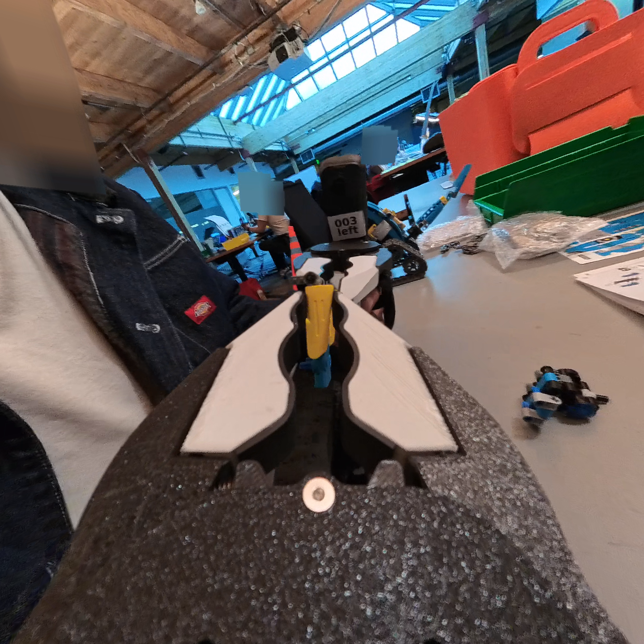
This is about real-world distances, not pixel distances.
Report the point-to-point distance between the point at (x=309, y=22) and the point at (x=77, y=19). Reply in plain English.
Straight line: 280.4 cm.
depth from camera for the point at (x=309, y=22)
Reply in plain English.
383.3 cm or so.
Using depth, how far is the point at (x=600, y=7) from the point at (x=434, y=464)? Reply in plain English.
It's about 91.9 cm.
Estimate the distance from the camera to the point at (x=505, y=155). Reply in plain English.
Estimated at 62.6 cm.
in the picture how much farther away the point at (x=77, y=19) is than the point at (x=600, y=7)
Reply in plain English.
That's about 230.8 cm.
Estimate depth: the point at (x=184, y=305). Reply in plain English.
About 31.8 cm from the camera.
Guess how far the point at (x=434, y=464) is from the lens. Reply in plain English.
The depth is 6.0 cm.
